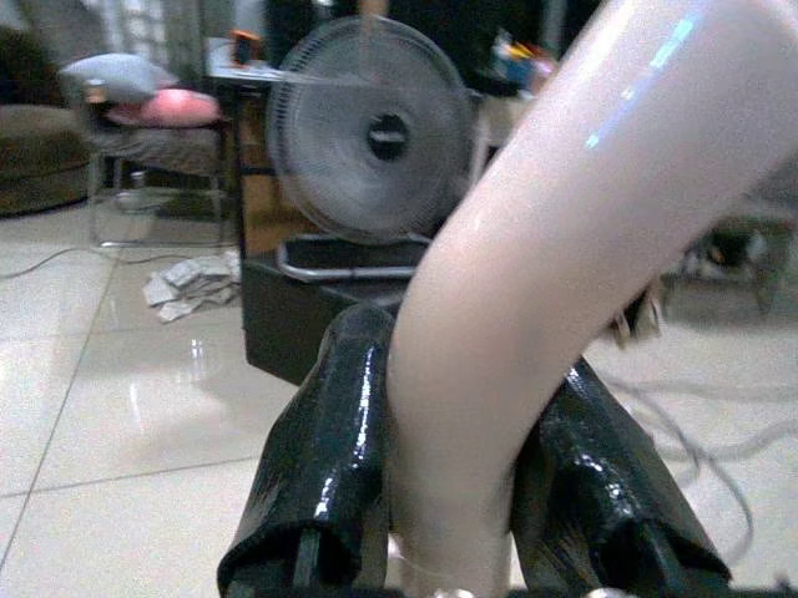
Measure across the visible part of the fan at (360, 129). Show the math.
Actual size ≈ 40.5 cm
Edge pixels: (268, 126), (469, 134)
Size in the image = √((469 − 268)² + (134 − 126)²) = 201 px
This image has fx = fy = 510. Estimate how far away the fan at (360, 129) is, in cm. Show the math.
Distance from the camera = focal length × actual size / size in the image = 510 × 40.5 / 201 = 102.8 cm
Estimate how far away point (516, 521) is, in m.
0.07
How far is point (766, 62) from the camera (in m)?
0.07
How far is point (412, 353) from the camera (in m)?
0.06
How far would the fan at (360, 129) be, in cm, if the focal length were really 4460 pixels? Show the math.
Distance from the camera = focal length × actual size / size in the image = 4460 × 40.5 / 201 = 898.7 cm
